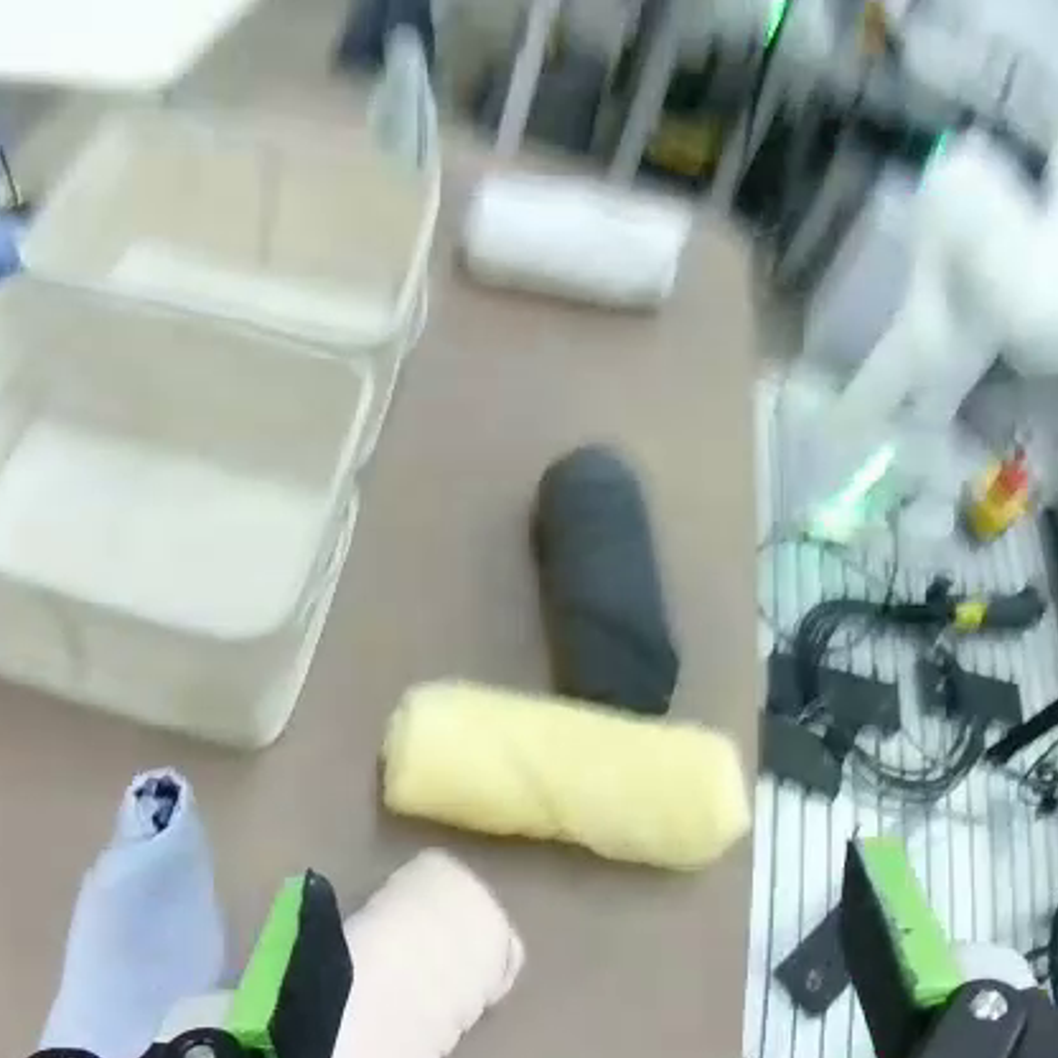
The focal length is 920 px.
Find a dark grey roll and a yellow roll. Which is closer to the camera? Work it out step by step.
Dark grey roll: at (614, 654), depth ≈ 59.7 cm
Yellow roll: at (494, 761), depth ≈ 53.5 cm
Depths: 53.5 < 59.7
Closer to the camera: yellow roll
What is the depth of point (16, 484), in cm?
61.4
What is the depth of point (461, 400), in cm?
76.2
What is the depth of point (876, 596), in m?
0.962
